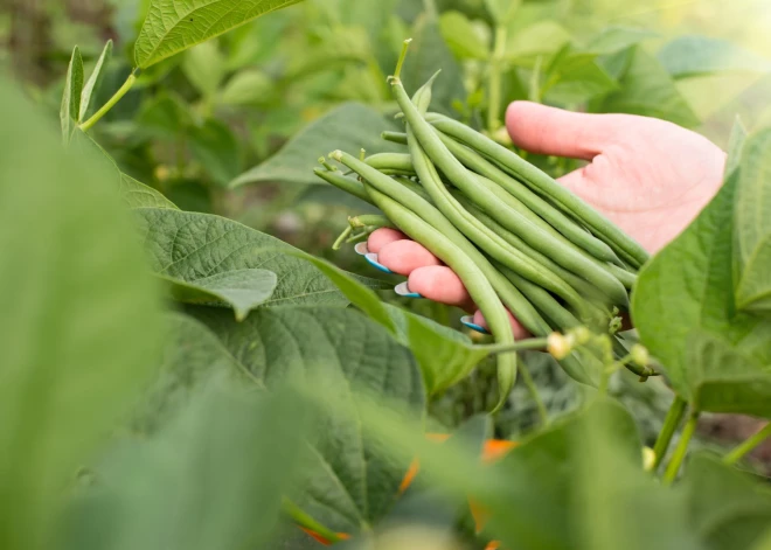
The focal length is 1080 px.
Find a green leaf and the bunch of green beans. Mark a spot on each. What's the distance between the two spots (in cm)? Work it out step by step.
Green leaf: at (231, 252), depth ≈ 41.0 cm
Bunch of green beans: at (498, 230), depth ≈ 48.9 cm
Gap in the image plane ≈ 11.0 cm
Depth gap = 48.9 - 41.0 = 7.9 cm
Distance = sqrt(gap in the image plane^2 + depth gap^2) = sqrt(11.0^2 + 7.9^2) = 13.5 cm
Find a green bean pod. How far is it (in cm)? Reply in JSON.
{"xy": [497, 204], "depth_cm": 48.1}
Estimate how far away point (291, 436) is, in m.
0.284
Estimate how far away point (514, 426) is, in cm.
69.3
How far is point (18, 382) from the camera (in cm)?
27.4
